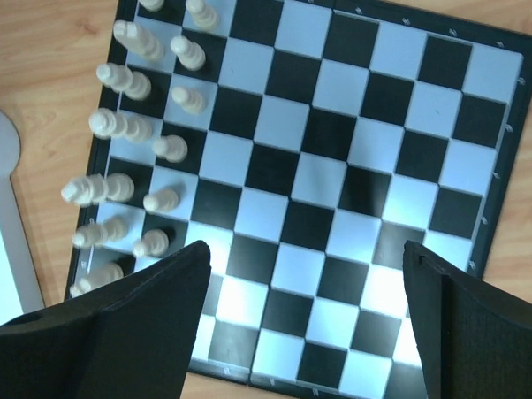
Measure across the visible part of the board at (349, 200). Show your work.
Real size: about 28.1 cm
Opposite edges: (94, 139), (493, 235)
Apparent size = sqrt((493 - 94)^2 + (235 - 139)^2) = 410 px
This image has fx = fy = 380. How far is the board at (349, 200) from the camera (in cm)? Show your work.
Depth = focal length * real size / apparent size = 380 * 28.1 / 410 = 26.0 cm
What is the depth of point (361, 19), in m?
0.250
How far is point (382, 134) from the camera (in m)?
0.254
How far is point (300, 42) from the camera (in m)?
0.252
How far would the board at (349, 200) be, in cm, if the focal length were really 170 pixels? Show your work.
Depth = focal length * real size / apparent size = 170 * 28.1 / 410 = 11.7 cm
